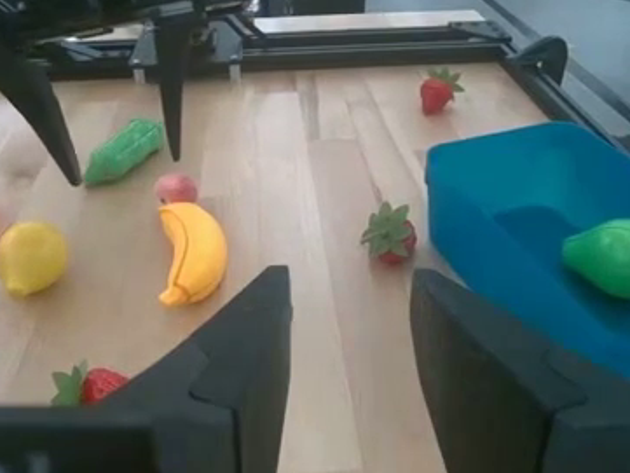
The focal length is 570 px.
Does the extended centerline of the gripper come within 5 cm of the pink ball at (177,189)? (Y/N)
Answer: N
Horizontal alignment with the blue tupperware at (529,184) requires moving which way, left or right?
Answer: right
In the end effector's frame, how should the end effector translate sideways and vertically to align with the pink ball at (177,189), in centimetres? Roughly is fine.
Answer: left 10, then down 8
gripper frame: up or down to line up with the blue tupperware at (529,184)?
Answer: down
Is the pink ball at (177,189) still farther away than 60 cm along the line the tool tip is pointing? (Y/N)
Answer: N
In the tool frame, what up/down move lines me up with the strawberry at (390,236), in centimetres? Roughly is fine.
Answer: down 9
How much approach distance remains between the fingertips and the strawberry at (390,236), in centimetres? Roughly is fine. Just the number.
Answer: 26
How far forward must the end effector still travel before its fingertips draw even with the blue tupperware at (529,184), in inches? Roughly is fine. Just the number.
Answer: 12
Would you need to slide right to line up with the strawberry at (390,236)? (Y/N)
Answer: Y
